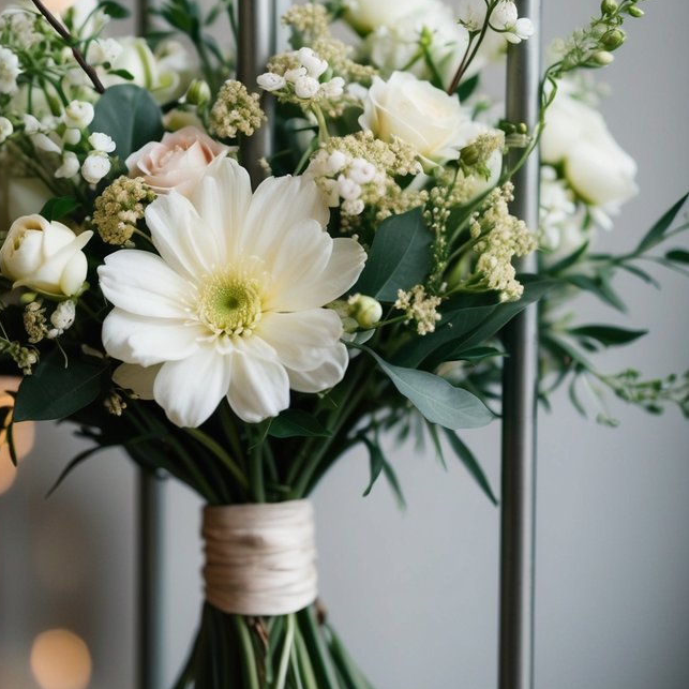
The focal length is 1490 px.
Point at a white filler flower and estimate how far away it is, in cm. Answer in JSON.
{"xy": [229, 298], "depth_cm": 55.0}
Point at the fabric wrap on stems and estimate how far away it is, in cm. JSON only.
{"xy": [259, 557], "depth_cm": 61.7}
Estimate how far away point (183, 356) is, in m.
0.531
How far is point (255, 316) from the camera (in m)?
0.547
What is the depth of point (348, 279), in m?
0.542
